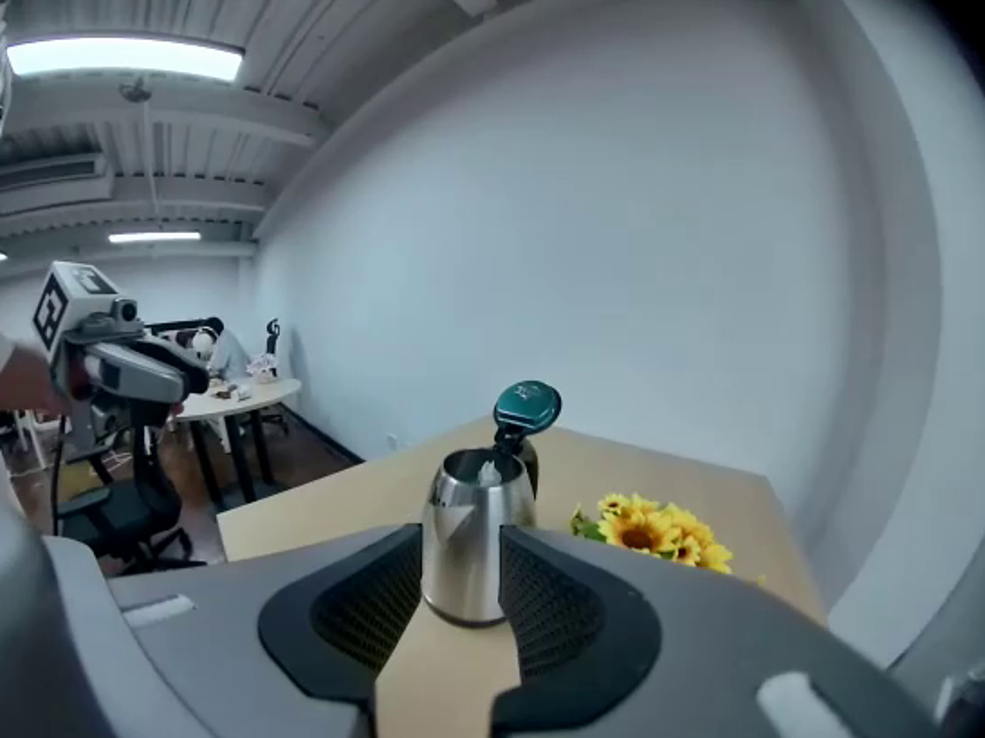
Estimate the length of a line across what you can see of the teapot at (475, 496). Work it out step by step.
True size: about 11.6 cm
Edges: (432, 485), (535, 513)
Apparent size = sqrt((535 - 432)^2 + (513 - 485)^2) = 107 px
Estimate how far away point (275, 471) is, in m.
2.050
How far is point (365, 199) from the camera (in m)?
1.511
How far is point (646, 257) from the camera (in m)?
0.677
